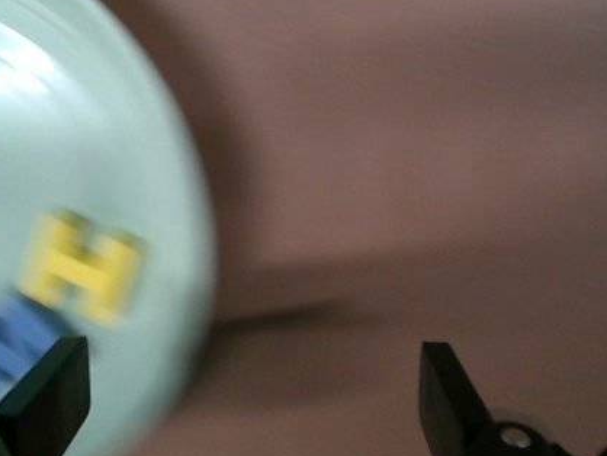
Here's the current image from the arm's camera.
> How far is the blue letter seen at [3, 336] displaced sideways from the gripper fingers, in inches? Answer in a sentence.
The lateral move that lines the hand up with the blue letter seen at [3, 336] is 3.6 in to the left.
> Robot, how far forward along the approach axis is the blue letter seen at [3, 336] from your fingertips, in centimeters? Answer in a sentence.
In the pointing direction, the distance still to close between the jaws and the blue letter seen at [3, 336] is 3.3 cm.
